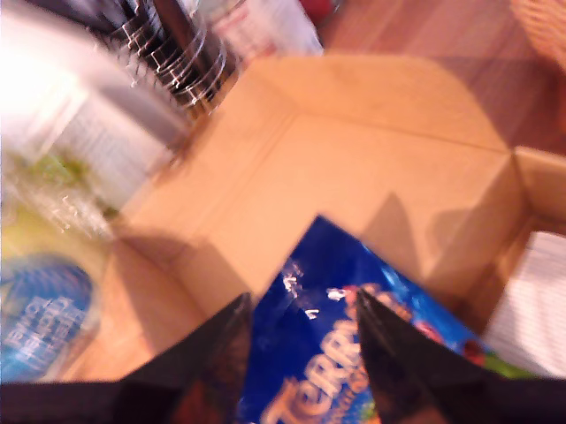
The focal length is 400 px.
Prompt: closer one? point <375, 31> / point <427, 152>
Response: Point <427, 152>

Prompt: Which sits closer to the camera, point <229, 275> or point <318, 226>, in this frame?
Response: Point <318, 226>

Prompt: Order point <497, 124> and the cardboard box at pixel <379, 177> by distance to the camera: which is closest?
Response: The cardboard box at pixel <379, 177>

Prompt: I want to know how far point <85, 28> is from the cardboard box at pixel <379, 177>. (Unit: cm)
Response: Approx. 31.3 cm

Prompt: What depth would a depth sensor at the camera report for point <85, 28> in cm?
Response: Approx. 37.6 cm

